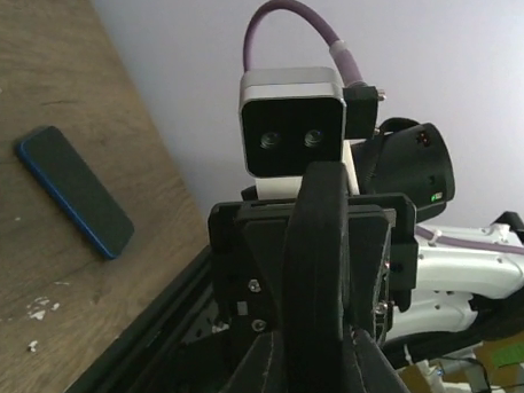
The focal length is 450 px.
Input: In the approach direction, what's the distance between the fingertips and the phone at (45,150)? Answer in mm. A rough figure will do. Reply in plain English.
Output: Roughly 349 mm ahead of the tips.
Input: In the left-right direction, how far is the phone from the fingers? Answer in mm. A rough figure will do. Reply in plain English.
Output: From here, 265 mm to the left.
